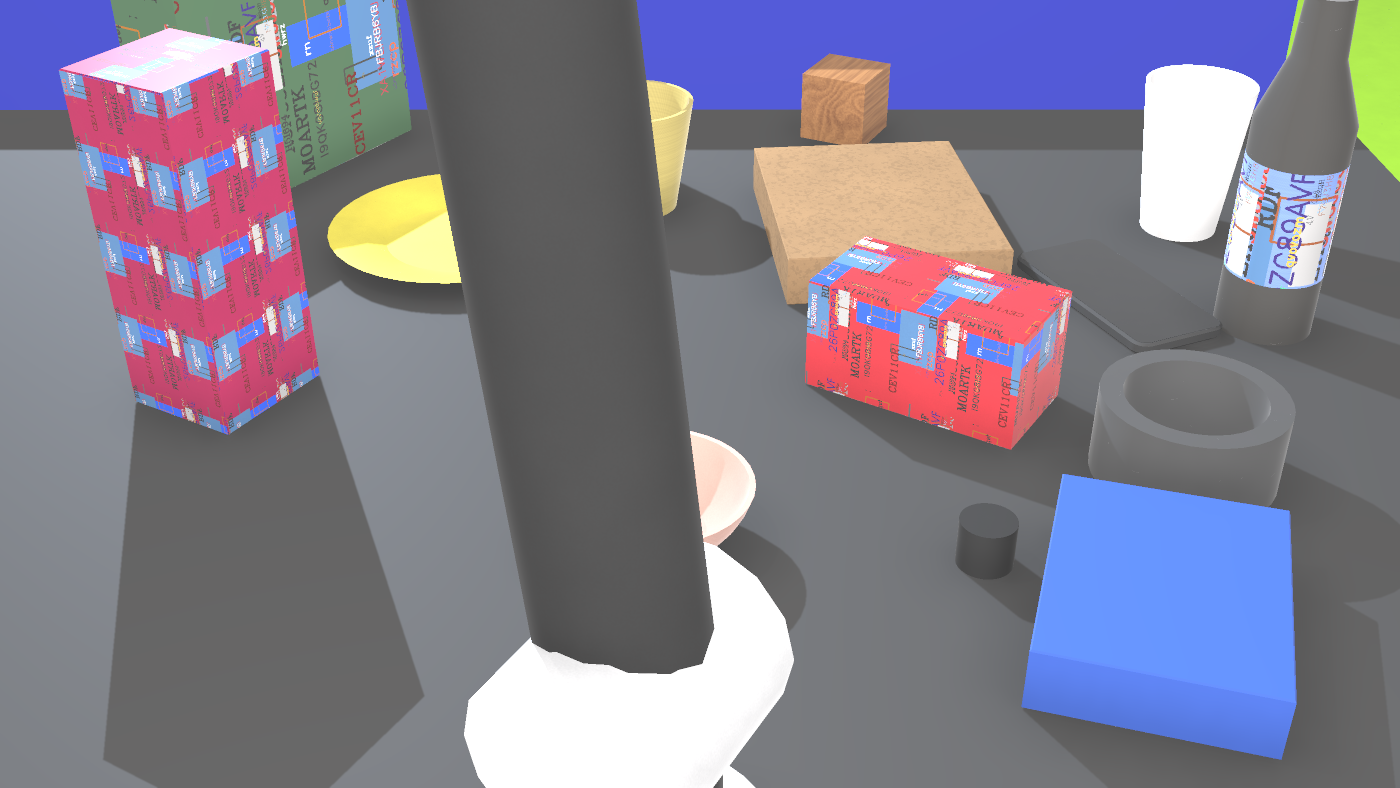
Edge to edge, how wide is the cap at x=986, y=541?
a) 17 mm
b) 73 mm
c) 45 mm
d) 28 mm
d
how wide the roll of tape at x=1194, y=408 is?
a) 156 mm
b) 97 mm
b
